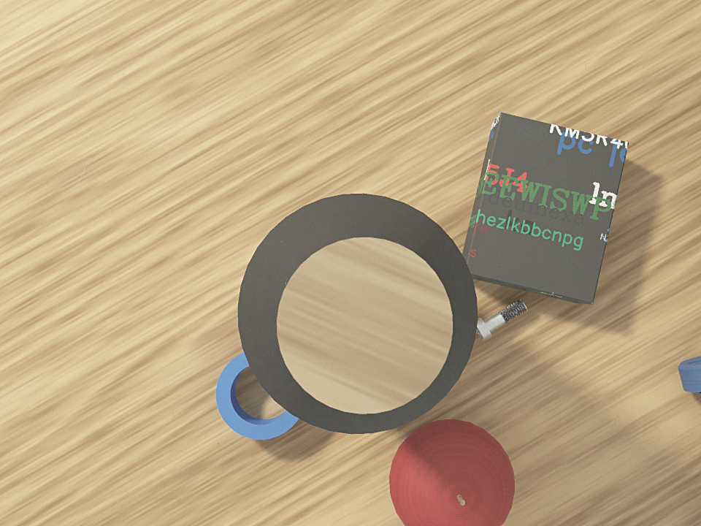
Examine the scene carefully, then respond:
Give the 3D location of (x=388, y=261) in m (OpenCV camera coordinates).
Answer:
(0.006, 0.000, 0.135)

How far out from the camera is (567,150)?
412 millimetres

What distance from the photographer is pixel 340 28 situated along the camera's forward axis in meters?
0.442

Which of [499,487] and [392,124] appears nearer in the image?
[499,487]

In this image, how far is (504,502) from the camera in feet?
1.249

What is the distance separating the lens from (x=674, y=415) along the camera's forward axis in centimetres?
43.2

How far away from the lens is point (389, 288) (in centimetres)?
13.4

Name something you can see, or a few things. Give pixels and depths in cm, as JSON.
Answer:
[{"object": "bolt", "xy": [499, 319], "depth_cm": 42.5}, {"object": "box", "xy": [544, 208], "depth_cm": 41.1}]

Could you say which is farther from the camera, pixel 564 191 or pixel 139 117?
pixel 139 117

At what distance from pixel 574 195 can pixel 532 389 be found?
108mm

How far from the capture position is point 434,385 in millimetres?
231

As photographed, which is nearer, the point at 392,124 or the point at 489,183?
the point at 489,183

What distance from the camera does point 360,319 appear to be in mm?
134

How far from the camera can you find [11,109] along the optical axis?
440 millimetres

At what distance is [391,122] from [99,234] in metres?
0.173

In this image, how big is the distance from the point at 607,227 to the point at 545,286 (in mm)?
45

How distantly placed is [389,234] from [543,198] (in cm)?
21.5

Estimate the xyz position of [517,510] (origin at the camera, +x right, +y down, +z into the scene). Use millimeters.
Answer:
(91, 135, 430)
